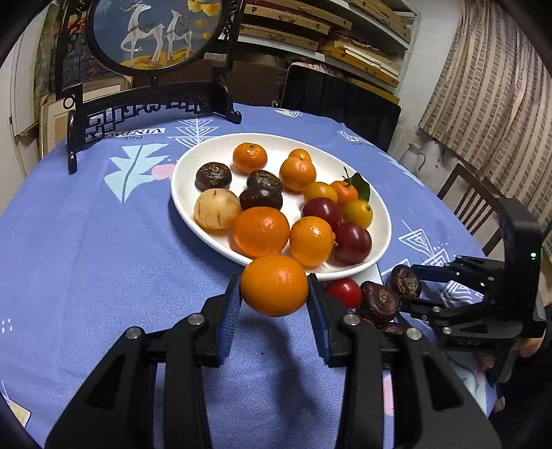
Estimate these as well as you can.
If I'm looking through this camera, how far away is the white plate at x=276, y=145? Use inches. 12.6 in
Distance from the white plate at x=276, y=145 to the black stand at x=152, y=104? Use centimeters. 28.5 cm
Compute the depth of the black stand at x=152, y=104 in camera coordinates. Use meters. 0.332 m
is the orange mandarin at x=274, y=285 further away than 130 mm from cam no
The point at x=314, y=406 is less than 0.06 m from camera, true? no
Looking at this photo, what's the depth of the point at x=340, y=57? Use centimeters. 97.2 cm
